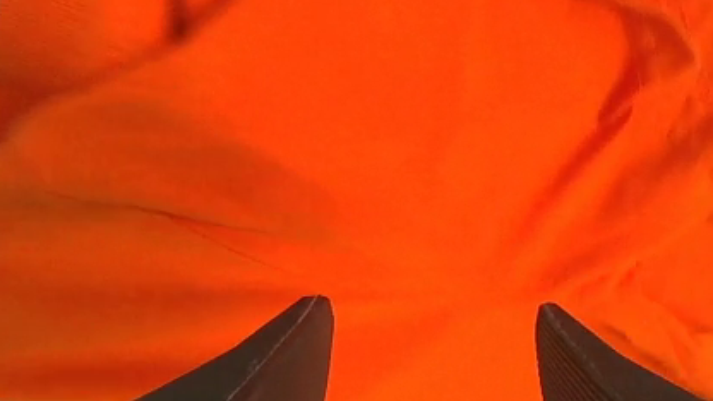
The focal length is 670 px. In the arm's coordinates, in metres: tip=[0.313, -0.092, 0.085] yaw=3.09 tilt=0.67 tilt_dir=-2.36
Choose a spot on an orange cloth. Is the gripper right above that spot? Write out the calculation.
Orange cloth: at (444, 72)
Going straight down, the gripper lands at: (337, 225)
Offset right in the picture ≈ 0.037 m
Offset up in the picture ≈ 0.041 m
Picture right, in the arm's axes = (cos(yaw), sin(yaw)) = (cos(3.09), sin(3.09)) = (-0.999, 0.052)
Picture up, in the arm's axes = (-sin(yaw), cos(yaw)) = (-0.052, -0.999)
Move = offset right * picture right + offset up * picture up = 0.037 * (-0.999, 0.052) + 0.041 * (-0.052, -0.999) = (-0.039, -0.039) m
Goal = tip + move = (0.313, -0.092) + (-0.039, -0.039) = (0.274, -0.131) m
Length of the move = sqrt((-0.039)^2 + (-0.039)^2) = 0.055 m
Lined up (within 0.02 m)? 0.055 >= 0.02, so no
